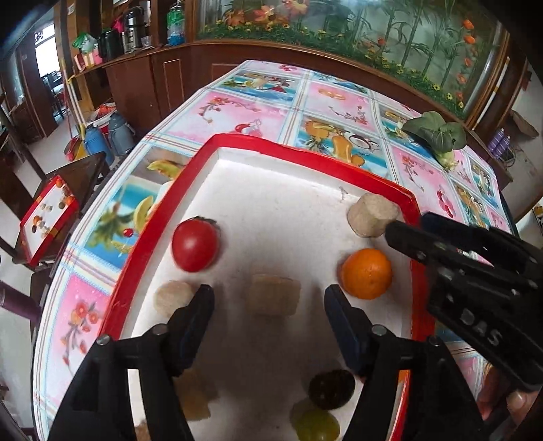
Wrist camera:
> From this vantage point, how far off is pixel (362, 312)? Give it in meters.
0.085 m
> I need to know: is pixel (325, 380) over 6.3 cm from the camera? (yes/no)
yes
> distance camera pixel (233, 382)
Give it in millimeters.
100 mm
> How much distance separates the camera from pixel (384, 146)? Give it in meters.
0.252 m
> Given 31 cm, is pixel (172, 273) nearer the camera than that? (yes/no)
yes
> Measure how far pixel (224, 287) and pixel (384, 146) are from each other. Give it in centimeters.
28.3 cm
